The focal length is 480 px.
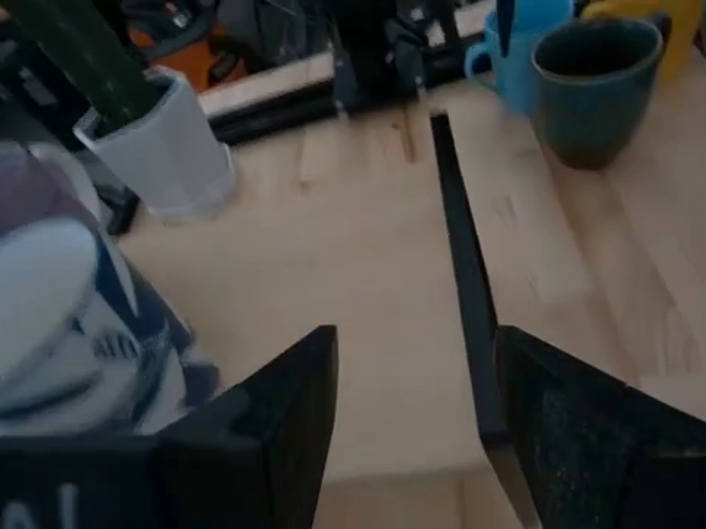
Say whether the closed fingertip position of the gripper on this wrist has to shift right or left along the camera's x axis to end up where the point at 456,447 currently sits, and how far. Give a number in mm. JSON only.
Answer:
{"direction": "right", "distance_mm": 28}

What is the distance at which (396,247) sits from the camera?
28.1 centimetres

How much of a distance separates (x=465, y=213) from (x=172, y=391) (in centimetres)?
15.9

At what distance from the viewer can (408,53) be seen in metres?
0.631

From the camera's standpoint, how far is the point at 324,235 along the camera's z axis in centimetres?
30.7

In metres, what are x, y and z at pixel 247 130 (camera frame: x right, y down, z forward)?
(-0.150, -0.193, 0.694)

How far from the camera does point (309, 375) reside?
0.259 feet

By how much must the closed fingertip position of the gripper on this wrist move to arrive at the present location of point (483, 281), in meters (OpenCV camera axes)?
(0.042, -0.013, 0.103)

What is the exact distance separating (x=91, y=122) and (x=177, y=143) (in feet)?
0.370

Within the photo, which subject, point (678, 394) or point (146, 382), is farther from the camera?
point (678, 394)

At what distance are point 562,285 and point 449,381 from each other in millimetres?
222

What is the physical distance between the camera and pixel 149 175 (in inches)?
22.40

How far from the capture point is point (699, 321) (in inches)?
13.28

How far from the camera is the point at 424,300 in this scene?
0.251 m

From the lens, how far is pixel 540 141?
50.2 cm

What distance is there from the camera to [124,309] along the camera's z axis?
7.31 inches

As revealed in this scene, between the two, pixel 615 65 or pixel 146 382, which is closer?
pixel 146 382

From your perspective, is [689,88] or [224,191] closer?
[689,88]

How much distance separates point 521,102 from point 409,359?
413 millimetres

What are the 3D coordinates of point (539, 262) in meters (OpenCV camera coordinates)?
(0.166, -0.002, 0.414)

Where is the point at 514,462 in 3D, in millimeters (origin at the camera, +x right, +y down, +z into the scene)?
(62, 76, 177)

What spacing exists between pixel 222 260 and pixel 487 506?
0.243 m

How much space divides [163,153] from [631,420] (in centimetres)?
56.9

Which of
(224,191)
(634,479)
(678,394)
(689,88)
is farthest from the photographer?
(224,191)

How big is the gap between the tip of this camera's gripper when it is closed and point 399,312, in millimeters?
144

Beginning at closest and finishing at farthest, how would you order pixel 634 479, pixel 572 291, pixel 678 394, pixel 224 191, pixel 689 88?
pixel 634 479, pixel 678 394, pixel 572 291, pixel 689 88, pixel 224 191

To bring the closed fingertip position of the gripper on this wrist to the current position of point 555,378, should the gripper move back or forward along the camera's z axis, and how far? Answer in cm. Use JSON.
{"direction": "back", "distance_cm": 3.3}
